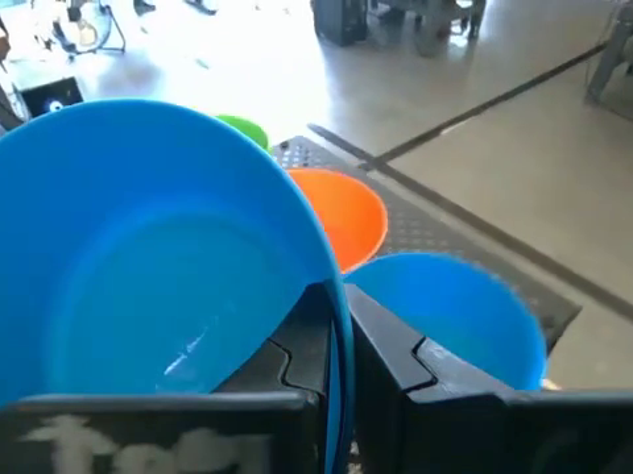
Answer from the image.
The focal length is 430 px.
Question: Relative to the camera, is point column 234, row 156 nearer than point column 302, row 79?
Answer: yes

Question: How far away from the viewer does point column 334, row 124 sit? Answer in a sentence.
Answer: In this image, the depth of point column 334, row 124 is roughly 270 cm.

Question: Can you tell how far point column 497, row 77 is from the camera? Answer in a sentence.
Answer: From where the picture was taken, point column 497, row 77 is about 315 cm away.

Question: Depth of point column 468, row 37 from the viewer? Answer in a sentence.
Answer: The camera is separated from point column 468, row 37 by 371 cm.

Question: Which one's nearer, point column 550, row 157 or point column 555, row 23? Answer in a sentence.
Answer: Looking at point column 550, row 157 and point column 555, row 23, what sits nearer the lens is point column 550, row 157.

